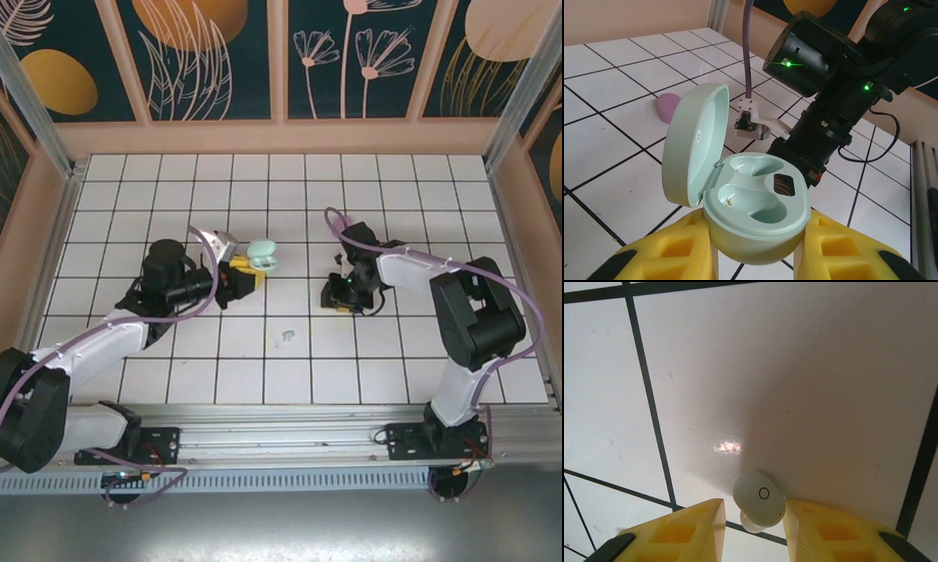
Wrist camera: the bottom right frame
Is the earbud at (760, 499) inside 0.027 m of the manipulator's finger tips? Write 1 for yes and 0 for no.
1
